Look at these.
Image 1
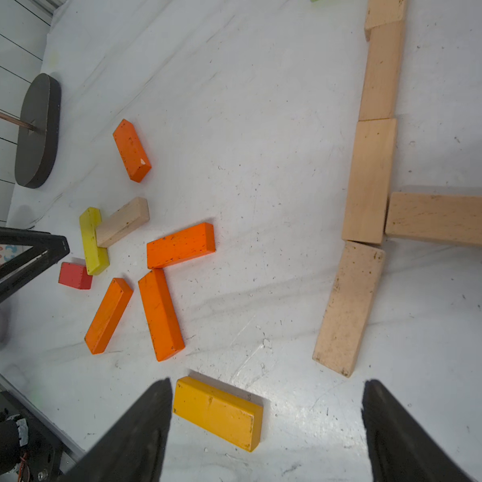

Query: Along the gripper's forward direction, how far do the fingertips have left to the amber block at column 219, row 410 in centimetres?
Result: Roughly 8.6 centimetres
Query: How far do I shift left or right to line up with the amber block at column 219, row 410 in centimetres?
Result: Left: 4.2 centimetres
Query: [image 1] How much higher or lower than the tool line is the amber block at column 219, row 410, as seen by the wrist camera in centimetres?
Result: Down: 14.1 centimetres
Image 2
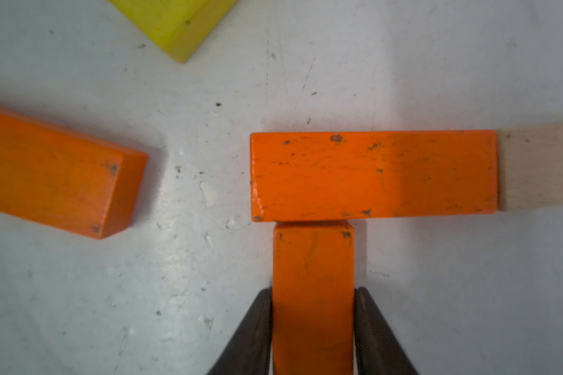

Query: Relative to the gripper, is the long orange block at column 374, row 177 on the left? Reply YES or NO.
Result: NO
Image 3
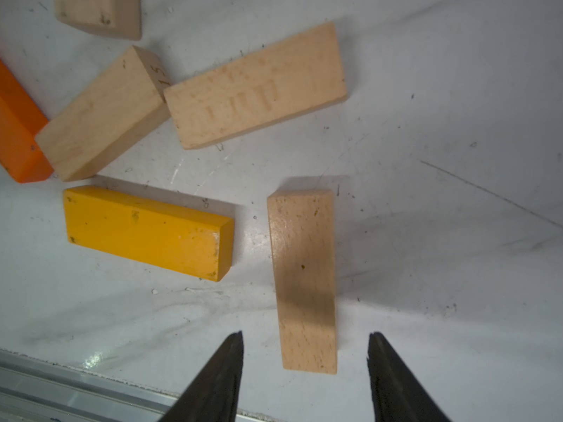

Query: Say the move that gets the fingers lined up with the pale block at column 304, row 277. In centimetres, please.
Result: Left: 0.2 centimetres, then up: 1.2 centimetres
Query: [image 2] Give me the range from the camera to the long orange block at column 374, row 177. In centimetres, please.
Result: Roughly 8.5 centimetres
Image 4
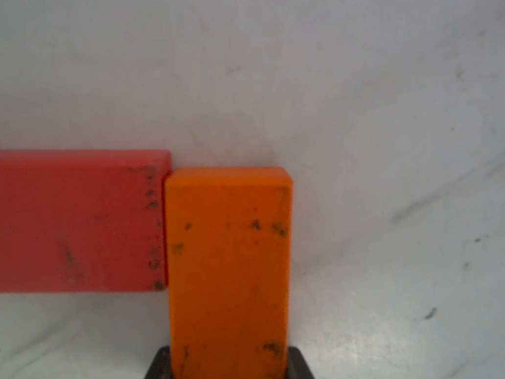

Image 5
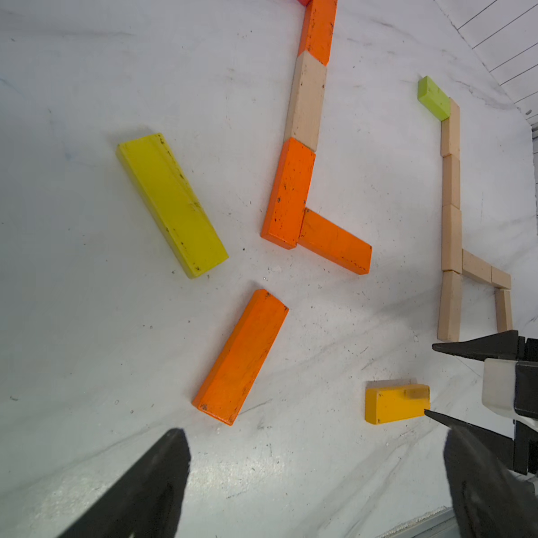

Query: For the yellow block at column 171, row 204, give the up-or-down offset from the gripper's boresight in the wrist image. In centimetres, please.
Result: Up: 3.5 centimetres
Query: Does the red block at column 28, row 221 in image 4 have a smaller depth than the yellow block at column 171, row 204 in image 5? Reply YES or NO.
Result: YES
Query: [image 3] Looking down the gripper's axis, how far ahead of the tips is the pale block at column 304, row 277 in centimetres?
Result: Roughly 2.3 centimetres
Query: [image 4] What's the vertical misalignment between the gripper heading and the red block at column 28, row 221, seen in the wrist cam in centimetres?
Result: Up: 4.7 centimetres
